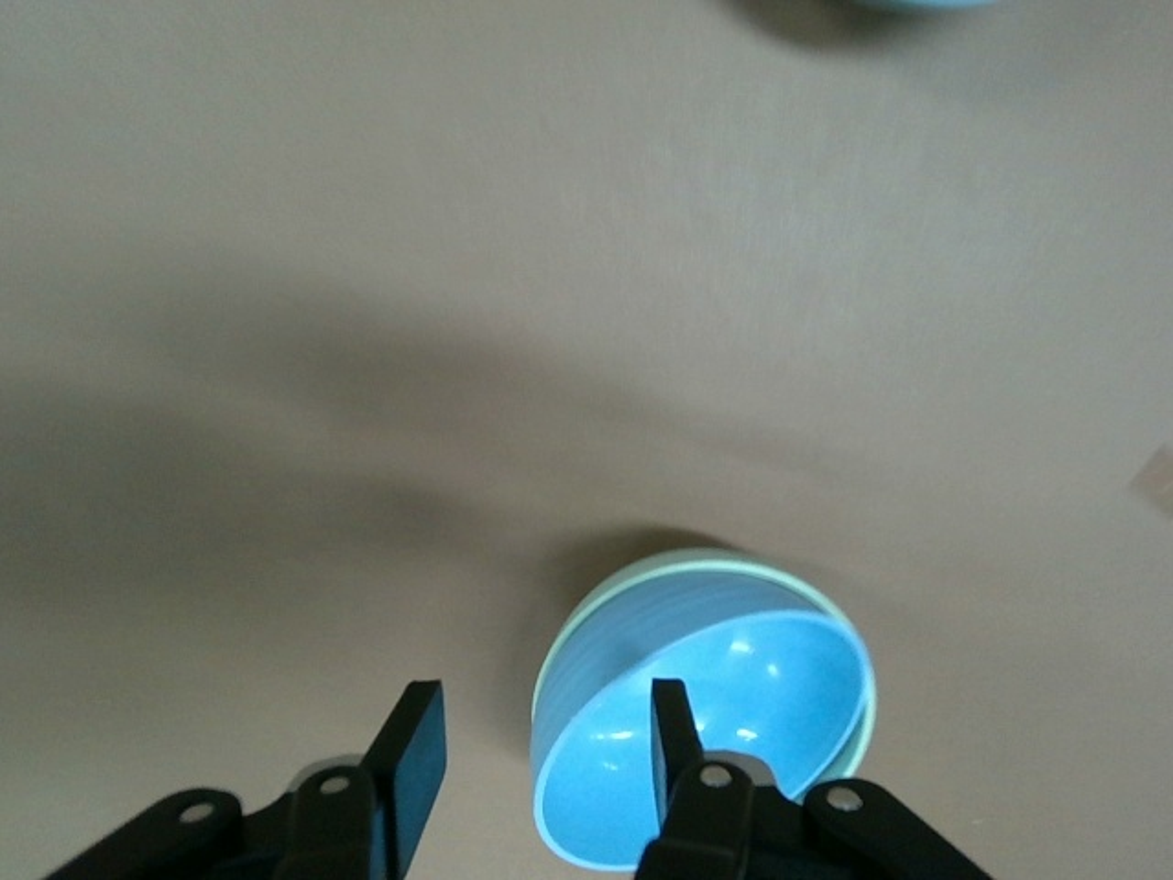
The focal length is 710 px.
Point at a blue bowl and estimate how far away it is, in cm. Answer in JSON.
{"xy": [772, 660], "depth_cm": 29.0}
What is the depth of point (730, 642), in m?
0.293
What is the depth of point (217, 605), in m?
0.317
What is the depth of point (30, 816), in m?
0.344
